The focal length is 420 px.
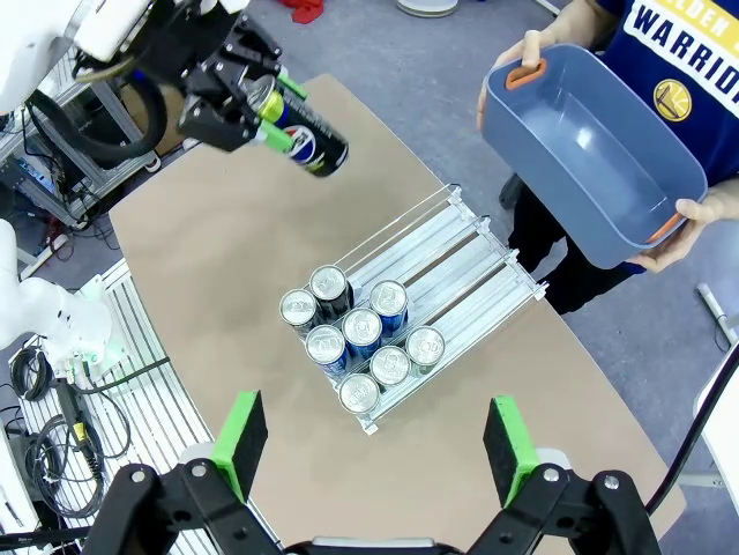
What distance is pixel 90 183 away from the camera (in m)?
1.665

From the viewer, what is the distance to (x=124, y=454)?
74.3 cm

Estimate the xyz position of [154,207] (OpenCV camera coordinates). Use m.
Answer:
(-0.450, -0.167, 0.780)

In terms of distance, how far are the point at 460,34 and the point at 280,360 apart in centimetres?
223.7

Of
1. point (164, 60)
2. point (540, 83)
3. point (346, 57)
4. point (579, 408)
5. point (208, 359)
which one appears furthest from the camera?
point (346, 57)

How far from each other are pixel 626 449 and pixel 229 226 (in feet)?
2.730

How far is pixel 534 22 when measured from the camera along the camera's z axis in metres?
2.130

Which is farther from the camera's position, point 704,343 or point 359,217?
point 704,343

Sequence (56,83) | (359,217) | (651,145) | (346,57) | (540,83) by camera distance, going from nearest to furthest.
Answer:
(651,145) < (540,83) < (359,217) < (56,83) < (346,57)

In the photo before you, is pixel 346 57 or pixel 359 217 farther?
pixel 346 57

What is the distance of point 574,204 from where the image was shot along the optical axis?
44.6 cm

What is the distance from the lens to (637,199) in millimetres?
492

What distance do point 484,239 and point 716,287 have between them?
1793mm

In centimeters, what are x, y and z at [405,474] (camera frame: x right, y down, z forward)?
(5.7, 29.0, 59.9)

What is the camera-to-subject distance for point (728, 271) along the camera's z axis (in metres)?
1.598

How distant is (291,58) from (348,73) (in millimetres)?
370

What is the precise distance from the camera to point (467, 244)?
712 mm

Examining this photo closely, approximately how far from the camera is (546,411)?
617mm

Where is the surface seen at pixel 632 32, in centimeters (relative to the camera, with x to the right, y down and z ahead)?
(39.1, -37.7, 44.2)

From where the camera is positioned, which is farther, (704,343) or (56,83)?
(704,343)

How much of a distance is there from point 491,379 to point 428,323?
0.454 feet

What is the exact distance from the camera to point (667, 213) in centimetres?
46.3

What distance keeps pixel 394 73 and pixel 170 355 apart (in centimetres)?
186.4
